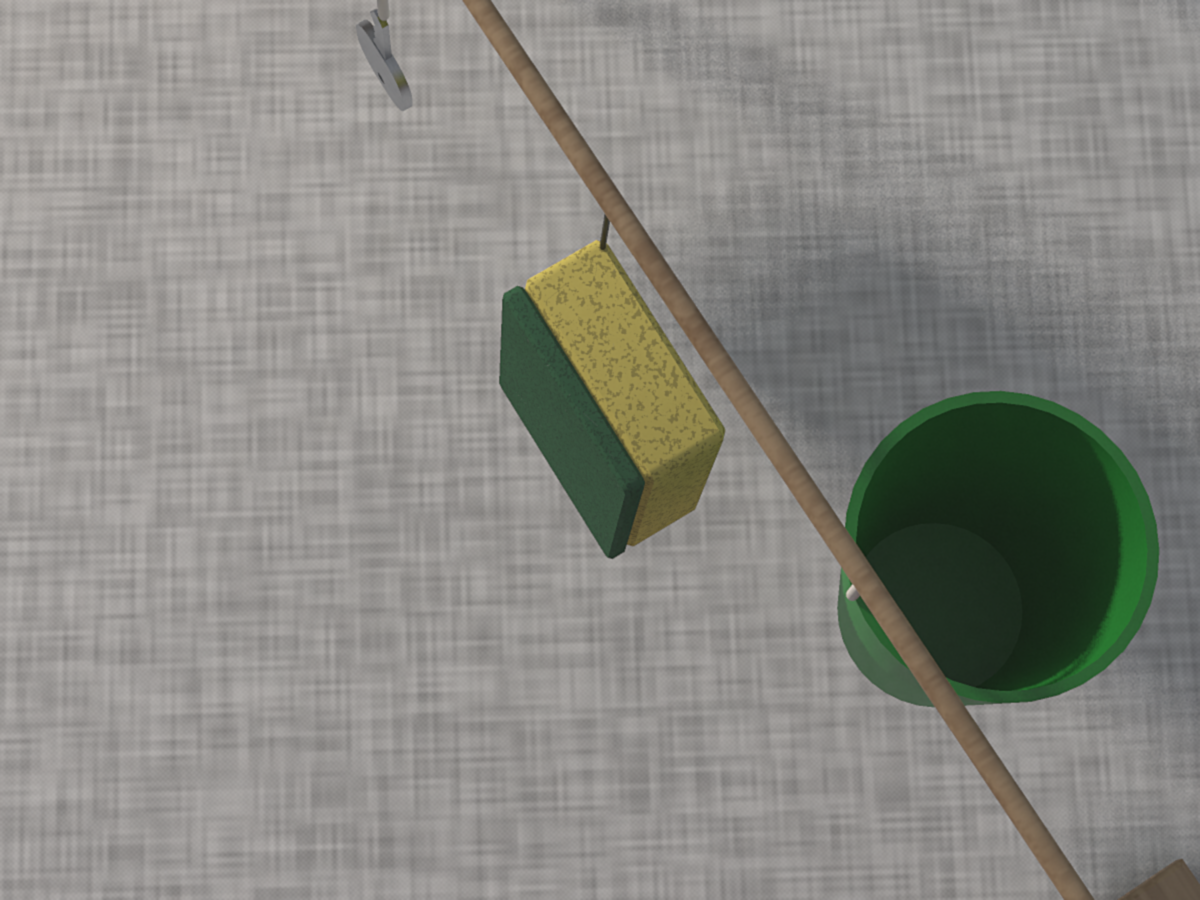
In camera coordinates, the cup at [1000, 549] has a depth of 758 millimetres.
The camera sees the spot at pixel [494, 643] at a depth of 855 millimetres.
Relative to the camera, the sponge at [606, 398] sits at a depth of 686 millimetres.
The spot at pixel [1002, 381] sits 881 millimetres from the camera.
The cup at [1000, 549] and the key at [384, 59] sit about 234 millimetres from each other.
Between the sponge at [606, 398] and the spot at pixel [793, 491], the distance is 67 millimetres.
